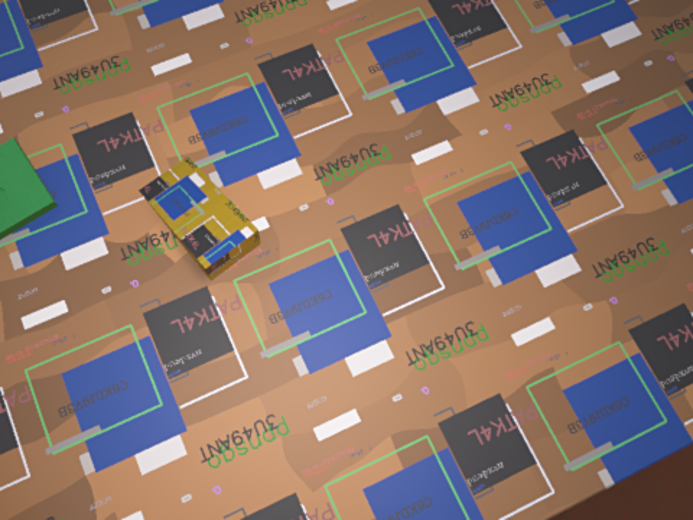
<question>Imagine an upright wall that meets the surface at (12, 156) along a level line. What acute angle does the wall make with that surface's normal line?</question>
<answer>1°</answer>
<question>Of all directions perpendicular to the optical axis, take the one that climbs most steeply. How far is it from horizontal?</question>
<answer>18°</answer>
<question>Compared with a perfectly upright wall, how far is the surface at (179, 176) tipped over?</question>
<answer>72°</answer>
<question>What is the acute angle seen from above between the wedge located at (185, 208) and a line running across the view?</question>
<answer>50°</answer>
